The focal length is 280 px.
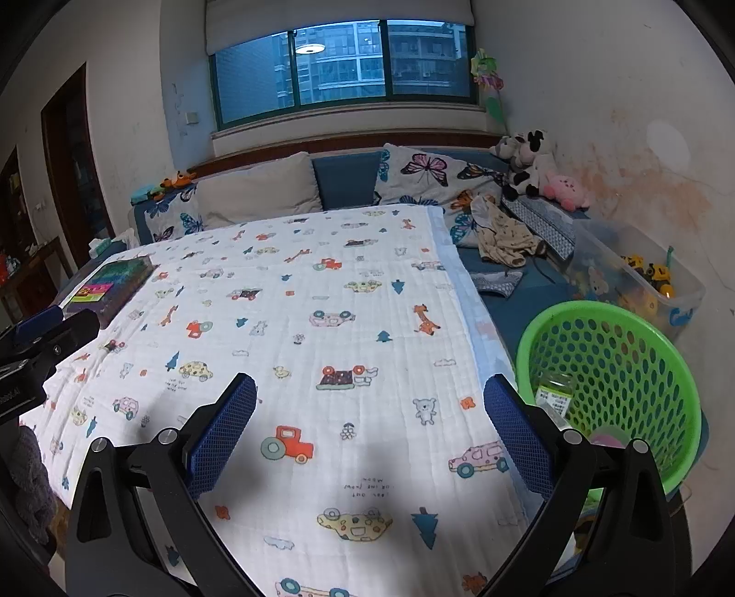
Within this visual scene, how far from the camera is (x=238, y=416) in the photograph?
3.31 inches

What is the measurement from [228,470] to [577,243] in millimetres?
966

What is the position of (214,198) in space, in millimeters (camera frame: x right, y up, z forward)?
(-740, 468, 1149)

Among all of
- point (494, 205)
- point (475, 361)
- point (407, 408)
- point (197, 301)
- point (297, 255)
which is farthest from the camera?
point (494, 205)

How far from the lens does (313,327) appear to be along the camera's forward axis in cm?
32.0

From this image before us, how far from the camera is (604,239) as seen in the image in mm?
708

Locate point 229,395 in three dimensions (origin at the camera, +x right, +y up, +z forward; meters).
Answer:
(-0.047, -0.033, 0.082)

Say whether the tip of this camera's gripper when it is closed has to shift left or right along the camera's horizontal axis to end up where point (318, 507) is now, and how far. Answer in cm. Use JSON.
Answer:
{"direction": "left", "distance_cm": 3.8}

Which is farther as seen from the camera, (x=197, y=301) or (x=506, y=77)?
(x=506, y=77)

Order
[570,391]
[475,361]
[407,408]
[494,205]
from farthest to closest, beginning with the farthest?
[494,205] > [570,391] > [475,361] > [407,408]

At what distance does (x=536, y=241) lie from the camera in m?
0.966

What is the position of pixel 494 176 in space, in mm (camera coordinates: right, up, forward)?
(596, 572, 1169)

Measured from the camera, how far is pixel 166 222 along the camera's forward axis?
120.2 centimetres

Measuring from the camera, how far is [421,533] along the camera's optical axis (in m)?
0.138

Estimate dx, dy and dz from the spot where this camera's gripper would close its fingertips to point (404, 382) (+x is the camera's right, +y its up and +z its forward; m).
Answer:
(0.030, -0.042, 0.118)

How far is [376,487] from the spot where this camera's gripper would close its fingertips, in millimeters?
109

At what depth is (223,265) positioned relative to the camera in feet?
1.551

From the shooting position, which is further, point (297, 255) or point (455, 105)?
point (455, 105)

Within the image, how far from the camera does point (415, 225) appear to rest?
54.0cm

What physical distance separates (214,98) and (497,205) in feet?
7.253

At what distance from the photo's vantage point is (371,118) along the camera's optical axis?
1.696 metres

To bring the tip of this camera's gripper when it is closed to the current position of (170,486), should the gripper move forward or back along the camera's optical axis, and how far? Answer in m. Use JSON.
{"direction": "back", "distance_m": 0.089}

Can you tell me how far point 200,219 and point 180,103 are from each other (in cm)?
94.7

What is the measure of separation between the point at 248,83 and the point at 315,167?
1.278 meters

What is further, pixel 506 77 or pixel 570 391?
pixel 506 77

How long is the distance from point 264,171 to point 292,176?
137 millimetres

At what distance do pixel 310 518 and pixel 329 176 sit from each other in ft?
4.408
